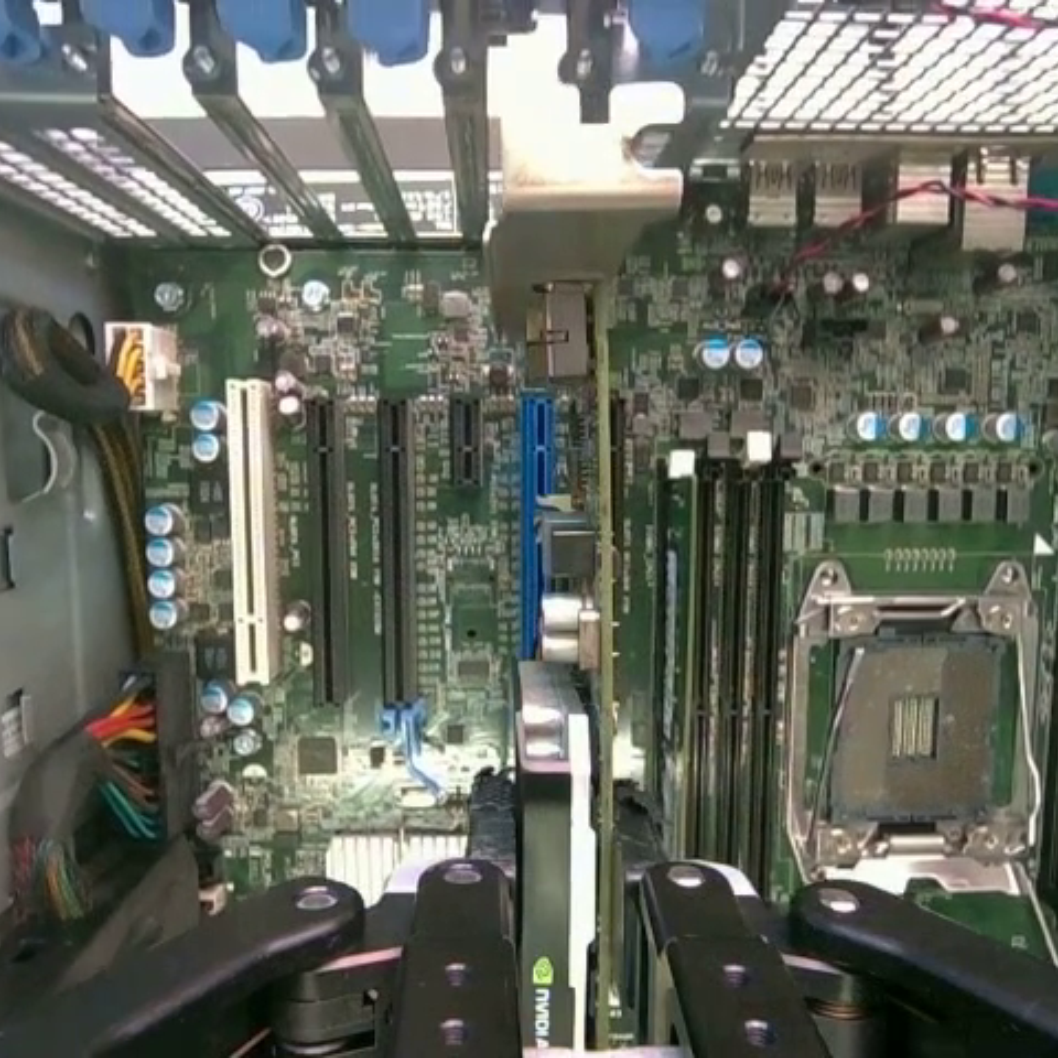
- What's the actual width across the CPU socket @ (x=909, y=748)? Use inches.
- 2.9 in.
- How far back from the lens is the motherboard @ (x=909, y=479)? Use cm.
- 25.8 cm.
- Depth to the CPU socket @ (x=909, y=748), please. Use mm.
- 266 mm.
